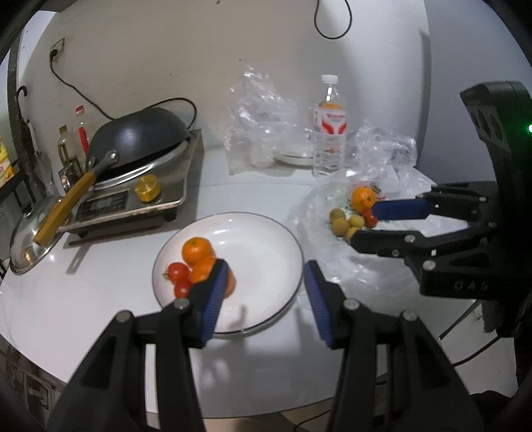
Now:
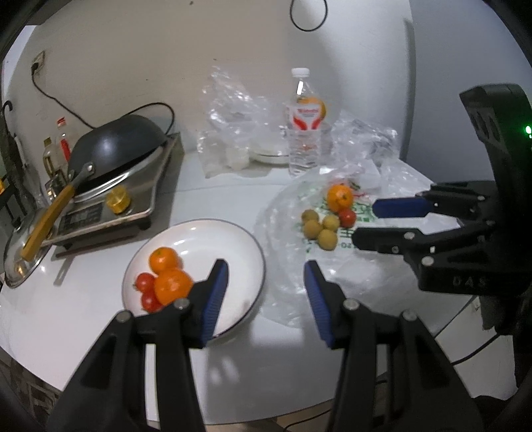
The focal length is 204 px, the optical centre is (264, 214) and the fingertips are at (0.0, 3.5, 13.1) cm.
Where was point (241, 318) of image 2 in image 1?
[281, 309]
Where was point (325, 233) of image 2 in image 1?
[352, 231]
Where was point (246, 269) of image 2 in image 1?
[282, 261]
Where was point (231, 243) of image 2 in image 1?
[267, 236]
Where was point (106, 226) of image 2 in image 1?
[132, 214]
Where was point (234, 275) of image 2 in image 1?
[267, 268]
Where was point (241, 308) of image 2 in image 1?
[278, 299]
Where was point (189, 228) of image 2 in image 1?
[224, 220]
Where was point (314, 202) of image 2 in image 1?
[339, 202]
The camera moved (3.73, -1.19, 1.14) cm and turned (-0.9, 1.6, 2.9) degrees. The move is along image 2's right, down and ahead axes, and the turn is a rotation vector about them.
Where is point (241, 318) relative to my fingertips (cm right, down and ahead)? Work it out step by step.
Match in image 1: (281, 309)
Lens distortion: too large to triangulate
Depth ≈ 16.1 cm
Right of the camera ≈ -2.0 cm
Down from the camera ≈ 9.1 cm
From the fingertips = (right, down, depth) − fingertips = (-2.0, 9.1, 16.1) − (0.0, 3.5, 13.1) = (-2.0, 5.6, 3.0) cm
Between the fingers? no
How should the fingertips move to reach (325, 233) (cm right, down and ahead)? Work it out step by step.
Match in image 1: (352, 231)
Lens distortion: too large to triangulate
Depth ≈ 25.4 cm
Right of the camera ≈ 7.8 cm
Down from the camera ≈ 2.4 cm
From the fingertips = (right, down, depth) − fingertips = (7.8, 2.4, 25.4) − (0.0, 3.5, 13.1) = (7.8, -1.1, 12.3) cm
Between the fingers? no
